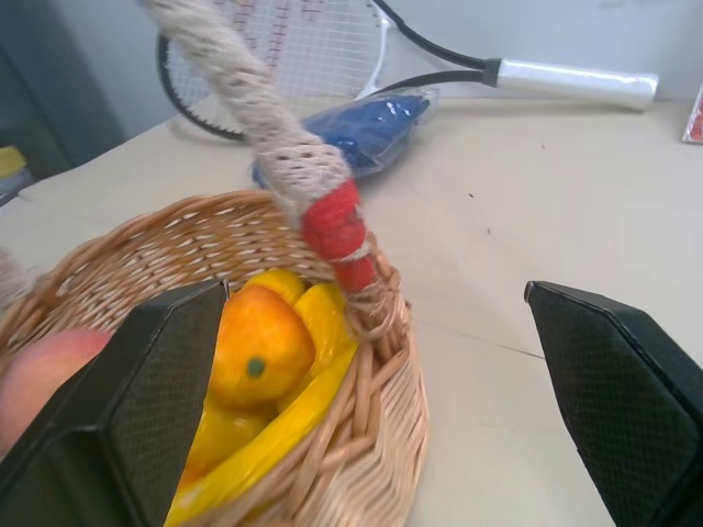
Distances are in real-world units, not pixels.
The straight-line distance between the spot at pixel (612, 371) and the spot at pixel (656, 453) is 1.3cm.
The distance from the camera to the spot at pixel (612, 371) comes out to 7.0cm.
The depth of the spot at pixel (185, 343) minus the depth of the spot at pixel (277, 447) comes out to -7.1cm.
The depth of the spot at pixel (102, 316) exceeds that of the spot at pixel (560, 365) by 15.7cm.
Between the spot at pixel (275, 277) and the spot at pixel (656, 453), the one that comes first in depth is the spot at pixel (656, 453).
